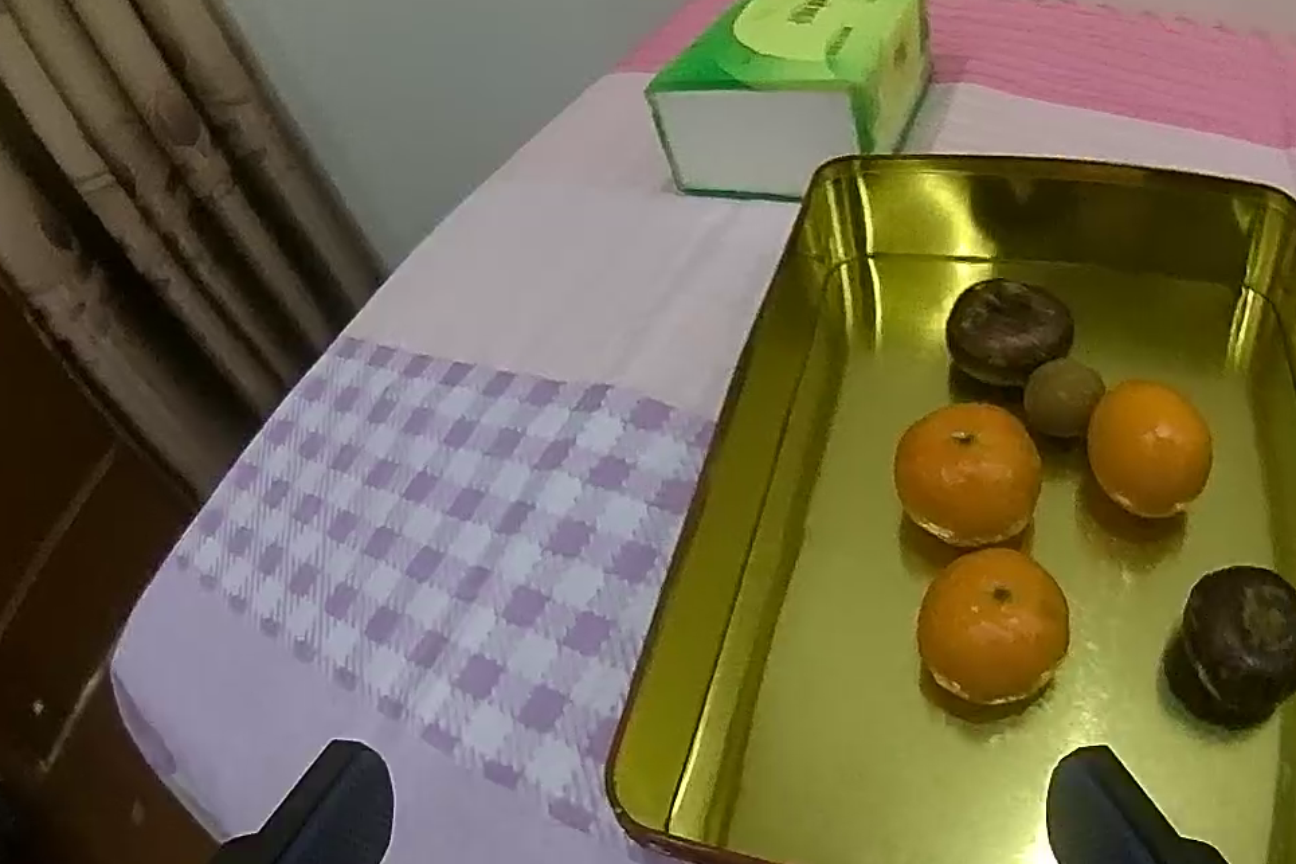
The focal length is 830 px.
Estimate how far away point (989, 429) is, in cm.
21.4
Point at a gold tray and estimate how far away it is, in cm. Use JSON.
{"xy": [783, 741], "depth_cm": 21.4}
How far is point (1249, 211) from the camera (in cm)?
23.2
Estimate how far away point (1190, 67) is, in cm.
35.7
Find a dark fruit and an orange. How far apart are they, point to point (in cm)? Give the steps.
Dark fruit: pixel (1007, 328), depth ≈ 24.8 cm
Orange: pixel (993, 632), depth ≈ 18.8 cm
Offset across the image ≈ 9.1 cm
Depth offset = 24.8 - 18.8 = 6.0 cm
Total distance = sqrt(offset across the image^2 + depth offset^2) = sqrt(9.1^2 + 6.0^2) = 10.9 cm
